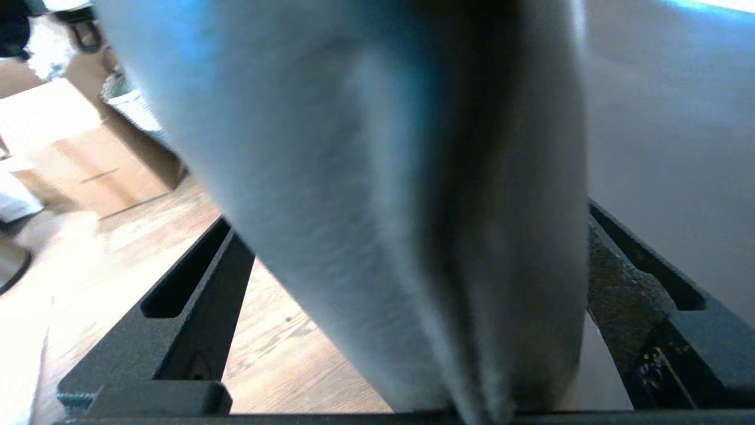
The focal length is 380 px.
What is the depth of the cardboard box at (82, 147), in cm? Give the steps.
Physical span ≈ 34.0 cm
Edges: (39, 180), (122, 117)
Span in pixels = √((122 - 39)² + (180 - 117)²) = 104 px
Distance = focal length · physical span / span in pixels = 380 · 34.0 / 104 = 124.2 cm
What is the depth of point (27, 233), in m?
1.426
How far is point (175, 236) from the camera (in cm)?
119.4
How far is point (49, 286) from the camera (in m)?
1.205
